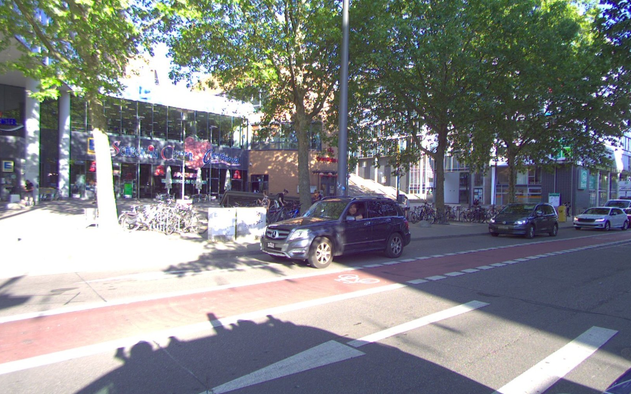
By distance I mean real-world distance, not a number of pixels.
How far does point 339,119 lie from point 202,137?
4113 centimetres

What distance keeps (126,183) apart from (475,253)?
1402 inches

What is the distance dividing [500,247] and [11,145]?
32.8 meters

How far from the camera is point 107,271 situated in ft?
25.3

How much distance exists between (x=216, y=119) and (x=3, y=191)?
2507cm

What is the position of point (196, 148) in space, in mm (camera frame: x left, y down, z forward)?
(13119, -5148, 42361)

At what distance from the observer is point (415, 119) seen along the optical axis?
27.6 metres

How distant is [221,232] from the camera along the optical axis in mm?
11998

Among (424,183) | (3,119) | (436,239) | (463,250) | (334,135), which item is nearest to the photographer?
(463,250)

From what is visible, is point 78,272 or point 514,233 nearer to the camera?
point 78,272

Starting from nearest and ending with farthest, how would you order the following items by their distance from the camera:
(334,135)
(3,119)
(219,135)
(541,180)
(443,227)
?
1. (334,135)
2. (443,227)
3. (3,119)
4. (219,135)
5. (541,180)

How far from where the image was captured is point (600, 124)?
27.5 metres

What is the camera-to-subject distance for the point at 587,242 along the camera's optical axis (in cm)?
1504

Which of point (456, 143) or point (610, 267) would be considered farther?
point (456, 143)

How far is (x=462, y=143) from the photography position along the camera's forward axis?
35067mm

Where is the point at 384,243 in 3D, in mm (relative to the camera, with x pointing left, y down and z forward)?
(-1833, 1206, 10427)

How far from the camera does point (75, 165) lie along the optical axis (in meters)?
34.9

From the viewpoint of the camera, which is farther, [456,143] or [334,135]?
[456,143]

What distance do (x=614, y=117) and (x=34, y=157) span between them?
4146cm

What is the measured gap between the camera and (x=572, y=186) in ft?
174

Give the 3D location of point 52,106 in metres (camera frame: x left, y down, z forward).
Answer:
(25.94, -8.55, 37.43)

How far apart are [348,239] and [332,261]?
658 millimetres

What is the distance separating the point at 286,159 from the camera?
148ft
